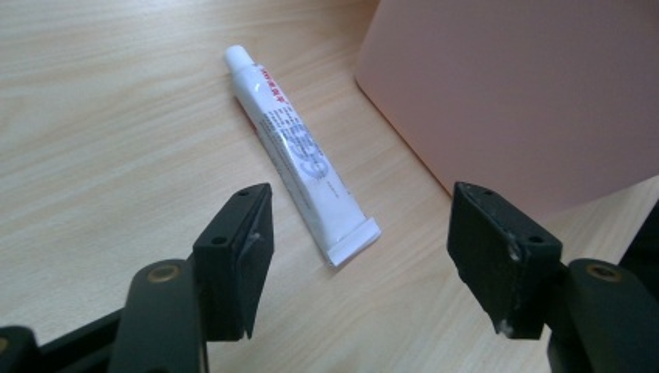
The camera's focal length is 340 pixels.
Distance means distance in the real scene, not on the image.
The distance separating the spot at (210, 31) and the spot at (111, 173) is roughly 10.8 centimetres.
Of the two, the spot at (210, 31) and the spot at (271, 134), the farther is the spot at (210, 31).
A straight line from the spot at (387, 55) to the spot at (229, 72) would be 9.2 centimetres long.
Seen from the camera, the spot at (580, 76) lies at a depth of 12.3 centimetres.
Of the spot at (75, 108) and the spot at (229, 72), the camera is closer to the spot at (75, 108).
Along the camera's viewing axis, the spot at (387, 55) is 18.8 centimetres out.
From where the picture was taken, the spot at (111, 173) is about 15.3 centimetres away.
